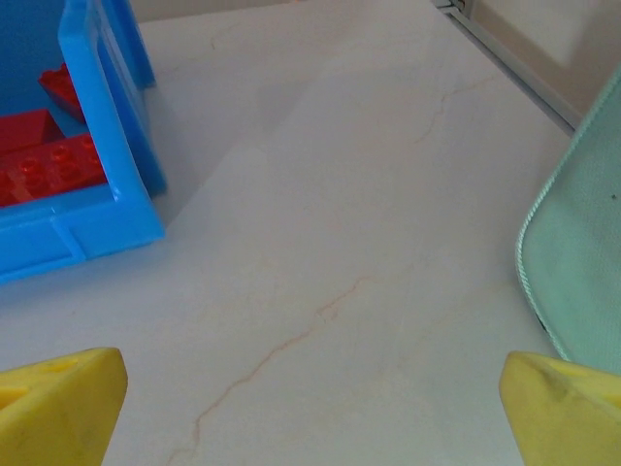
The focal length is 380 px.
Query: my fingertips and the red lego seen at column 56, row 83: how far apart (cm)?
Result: The distance separating the red lego seen at column 56, row 83 from the fingertips is 32.0 centimetres.
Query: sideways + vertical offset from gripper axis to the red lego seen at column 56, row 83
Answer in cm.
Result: The alignment correction needed for the red lego seen at column 56, row 83 in the gripper's own frame is 20.0 centimetres left and 4.4 centimetres up.
